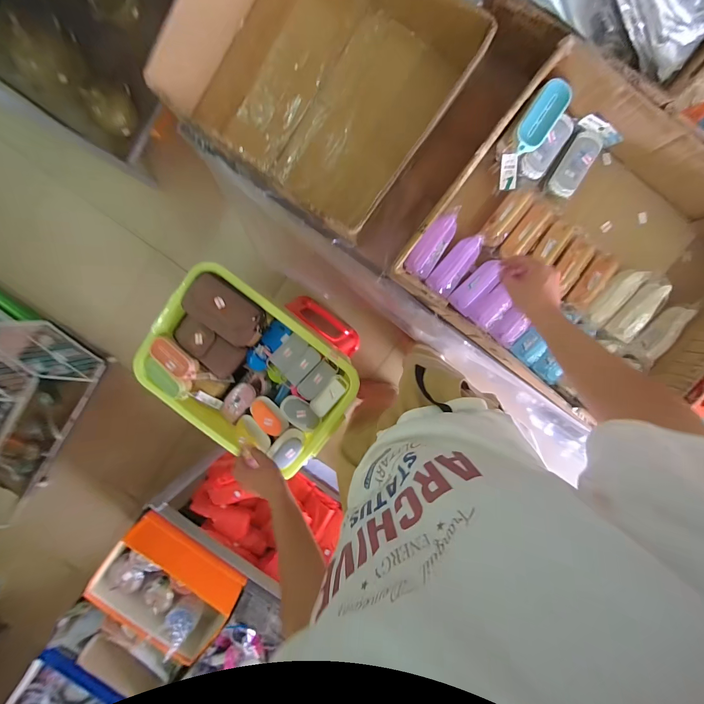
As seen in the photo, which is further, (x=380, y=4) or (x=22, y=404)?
(x=22, y=404)

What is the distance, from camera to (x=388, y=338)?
1.52 meters

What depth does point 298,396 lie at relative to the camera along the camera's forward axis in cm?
83.8

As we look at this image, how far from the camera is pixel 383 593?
276mm

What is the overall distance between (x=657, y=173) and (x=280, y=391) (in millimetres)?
977

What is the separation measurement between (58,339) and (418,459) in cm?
184.5

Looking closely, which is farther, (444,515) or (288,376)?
(288,376)

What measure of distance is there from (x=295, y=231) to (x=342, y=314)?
44.8 cm

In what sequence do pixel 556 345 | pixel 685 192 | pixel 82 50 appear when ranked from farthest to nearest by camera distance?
1. pixel 82 50
2. pixel 685 192
3. pixel 556 345

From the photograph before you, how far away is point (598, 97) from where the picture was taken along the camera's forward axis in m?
0.59

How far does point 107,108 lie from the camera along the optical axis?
1.14m

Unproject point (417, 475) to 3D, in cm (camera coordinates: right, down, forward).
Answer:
(7.9, 15.0, 38.0)

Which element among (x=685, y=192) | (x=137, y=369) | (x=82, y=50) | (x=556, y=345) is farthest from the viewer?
(x=82, y=50)

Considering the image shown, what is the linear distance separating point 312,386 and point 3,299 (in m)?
1.68

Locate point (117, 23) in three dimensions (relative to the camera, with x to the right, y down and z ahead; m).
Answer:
(-0.842, -1.177, 1.119)

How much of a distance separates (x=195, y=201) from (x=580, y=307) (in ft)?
6.19

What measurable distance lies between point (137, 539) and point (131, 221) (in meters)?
1.55

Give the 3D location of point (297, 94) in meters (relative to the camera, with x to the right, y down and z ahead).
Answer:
(-0.119, -0.559, 0.678)

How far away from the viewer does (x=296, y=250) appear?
1.27 metres

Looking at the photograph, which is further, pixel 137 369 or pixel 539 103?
pixel 137 369

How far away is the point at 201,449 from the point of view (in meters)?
1.97

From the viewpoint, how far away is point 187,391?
808mm

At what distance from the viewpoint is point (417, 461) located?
40.3 cm
